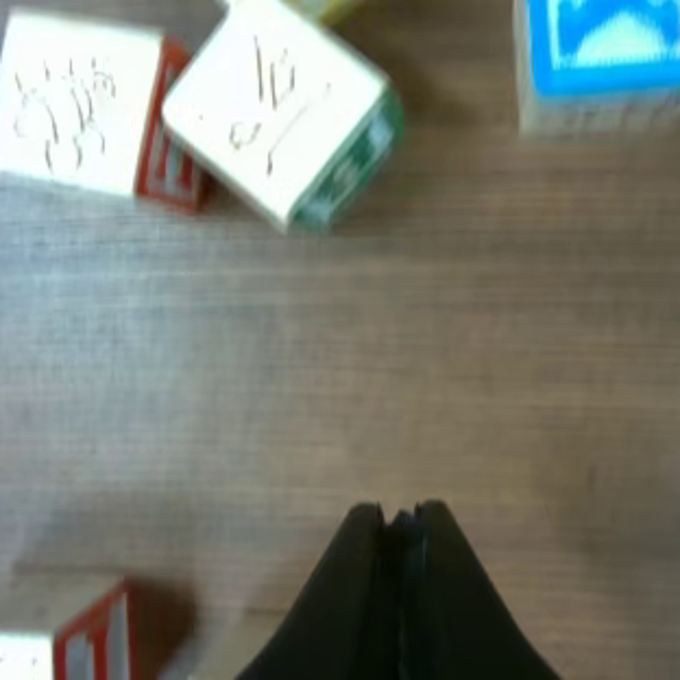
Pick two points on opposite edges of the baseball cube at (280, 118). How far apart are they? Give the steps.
True span ≈ 3.0 cm
Edges: (230, 184), (340, 42)
Span in pixels = sqrt((340 - 230)^2 + (184 - 42)^2) = 180 px
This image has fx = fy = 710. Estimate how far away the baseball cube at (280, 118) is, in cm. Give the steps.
Depth = focal length * true span / span in pixels = 710 * 3.0 / 180 = 11.8 cm
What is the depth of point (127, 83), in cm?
12.4
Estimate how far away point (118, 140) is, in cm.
12.4
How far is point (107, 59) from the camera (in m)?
0.125
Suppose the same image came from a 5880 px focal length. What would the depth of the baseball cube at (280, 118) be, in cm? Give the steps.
Depth = focal length * true span / span in pixels = 5880 * 3.0 / 180 = 98.0 cm
